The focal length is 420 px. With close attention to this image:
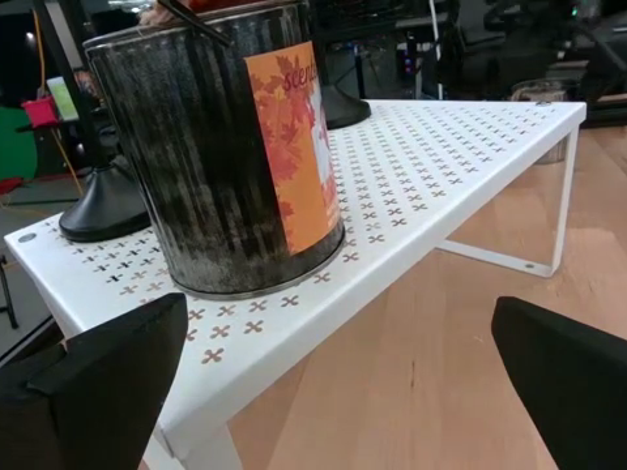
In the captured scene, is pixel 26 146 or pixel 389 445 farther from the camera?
pixel 26 146

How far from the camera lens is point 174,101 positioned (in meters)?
0.120

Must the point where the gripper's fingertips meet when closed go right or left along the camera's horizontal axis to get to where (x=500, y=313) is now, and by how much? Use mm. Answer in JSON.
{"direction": "right", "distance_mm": 40}

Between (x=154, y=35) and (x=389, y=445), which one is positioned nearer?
(x=154, y=35)

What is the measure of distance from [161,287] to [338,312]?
73mm

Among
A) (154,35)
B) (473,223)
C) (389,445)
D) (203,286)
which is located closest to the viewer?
(154,35)

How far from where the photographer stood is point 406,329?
13.01 inches

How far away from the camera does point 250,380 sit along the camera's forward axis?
4.73 inches

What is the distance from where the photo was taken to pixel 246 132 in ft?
0.410

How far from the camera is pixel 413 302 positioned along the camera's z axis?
0.359 meters

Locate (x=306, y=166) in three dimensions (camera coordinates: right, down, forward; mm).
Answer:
(-3, -22, 139)

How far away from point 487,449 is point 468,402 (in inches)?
1.26

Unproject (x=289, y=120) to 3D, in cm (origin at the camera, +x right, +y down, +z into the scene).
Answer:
(-0.8, -3.5, 13.1)

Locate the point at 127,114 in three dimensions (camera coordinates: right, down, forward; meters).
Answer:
(-0.057, -0.037, 0.128)

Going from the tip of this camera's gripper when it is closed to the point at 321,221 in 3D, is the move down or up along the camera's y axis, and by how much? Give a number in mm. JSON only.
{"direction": "up", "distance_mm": 25}

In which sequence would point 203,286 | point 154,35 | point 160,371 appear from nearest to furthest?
point 160,371
point 154,35
point 203,286

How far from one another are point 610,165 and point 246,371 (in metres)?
0.589

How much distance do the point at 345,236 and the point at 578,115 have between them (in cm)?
20.9

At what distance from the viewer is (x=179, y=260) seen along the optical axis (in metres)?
0.152

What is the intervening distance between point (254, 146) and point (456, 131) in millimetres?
201

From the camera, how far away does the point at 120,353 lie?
7.5cm

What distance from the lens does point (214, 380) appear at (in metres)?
0.116

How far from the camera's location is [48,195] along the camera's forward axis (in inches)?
79.67

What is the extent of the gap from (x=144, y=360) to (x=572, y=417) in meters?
0.083

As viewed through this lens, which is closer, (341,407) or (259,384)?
(259,384)

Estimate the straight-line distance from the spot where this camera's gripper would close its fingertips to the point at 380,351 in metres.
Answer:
0.220

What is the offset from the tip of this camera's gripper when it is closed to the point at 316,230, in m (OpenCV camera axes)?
(-0.005, -0.022, 0.041)
